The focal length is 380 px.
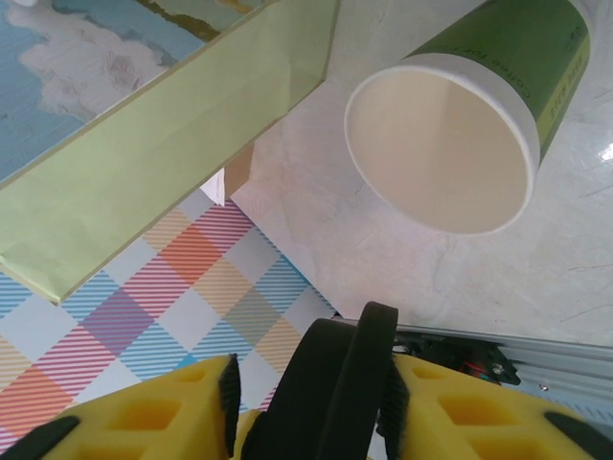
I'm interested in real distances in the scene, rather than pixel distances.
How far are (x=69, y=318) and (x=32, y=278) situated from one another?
512mm

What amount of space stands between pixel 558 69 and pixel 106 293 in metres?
0.706

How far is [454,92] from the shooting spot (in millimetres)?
136

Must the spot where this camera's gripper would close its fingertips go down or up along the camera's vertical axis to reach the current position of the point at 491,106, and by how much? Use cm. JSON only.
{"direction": "up", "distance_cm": 7.8}

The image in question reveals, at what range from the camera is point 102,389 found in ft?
2.085

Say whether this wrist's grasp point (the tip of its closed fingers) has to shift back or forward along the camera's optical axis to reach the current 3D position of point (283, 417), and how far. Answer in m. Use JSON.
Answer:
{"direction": "back", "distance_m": 0.017}

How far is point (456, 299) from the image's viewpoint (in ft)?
1.424

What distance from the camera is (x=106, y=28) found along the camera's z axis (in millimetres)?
184

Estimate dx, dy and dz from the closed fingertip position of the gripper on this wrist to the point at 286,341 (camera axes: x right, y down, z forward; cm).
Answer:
(-3.3, 19.2, 68.4)

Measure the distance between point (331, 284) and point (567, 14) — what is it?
0.544 m

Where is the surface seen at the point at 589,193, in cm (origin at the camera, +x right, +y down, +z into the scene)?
(18.6, -2.5, 24.1)

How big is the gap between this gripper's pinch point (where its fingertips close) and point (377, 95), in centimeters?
11.8

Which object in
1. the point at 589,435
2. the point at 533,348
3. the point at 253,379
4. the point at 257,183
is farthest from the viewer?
the point at 253,379

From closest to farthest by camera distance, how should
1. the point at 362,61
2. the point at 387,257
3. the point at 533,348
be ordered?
the point at 362,61 < the point at 533,348 < the point at 387,257

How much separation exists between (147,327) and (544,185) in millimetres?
649

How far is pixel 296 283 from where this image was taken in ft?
2.651

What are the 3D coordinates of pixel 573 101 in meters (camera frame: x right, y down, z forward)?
(0.153, -0.074, 0.210)

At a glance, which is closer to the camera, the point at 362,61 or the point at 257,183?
the point at 362,61

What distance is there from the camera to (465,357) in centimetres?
49.2

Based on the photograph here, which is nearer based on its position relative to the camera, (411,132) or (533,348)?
(411,132)

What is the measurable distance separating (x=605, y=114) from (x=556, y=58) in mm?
79

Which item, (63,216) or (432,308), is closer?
(63,216)

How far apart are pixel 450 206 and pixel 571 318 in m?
0.240

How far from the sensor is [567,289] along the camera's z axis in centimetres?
30.9

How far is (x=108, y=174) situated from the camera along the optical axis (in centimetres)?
19.6

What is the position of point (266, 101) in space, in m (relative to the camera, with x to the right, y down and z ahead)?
(-0.026, -0.094, 0.272)

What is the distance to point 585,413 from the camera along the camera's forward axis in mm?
416
